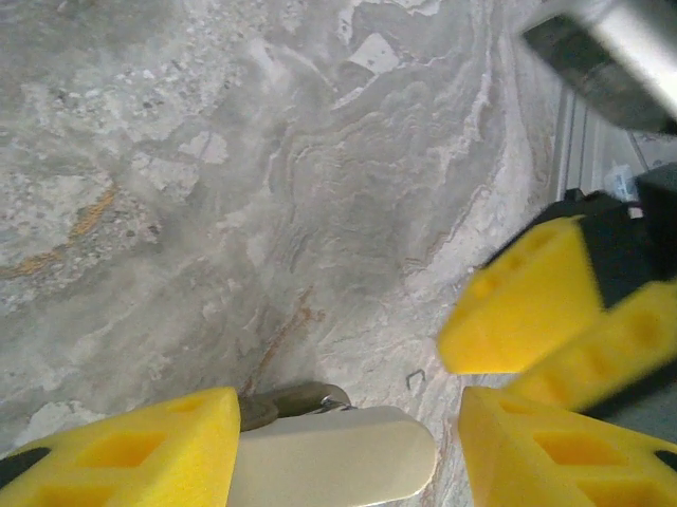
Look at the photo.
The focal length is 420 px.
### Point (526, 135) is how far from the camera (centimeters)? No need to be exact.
I'd say 32 centimeters.

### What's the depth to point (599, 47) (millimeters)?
Roughly 87 millimeters.

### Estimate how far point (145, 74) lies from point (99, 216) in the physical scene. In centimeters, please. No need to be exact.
The distance is about 5 centimeters.

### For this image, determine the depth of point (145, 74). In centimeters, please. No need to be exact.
Its depth is about 13 centimeters.

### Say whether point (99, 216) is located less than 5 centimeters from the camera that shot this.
nope

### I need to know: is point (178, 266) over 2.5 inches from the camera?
yep

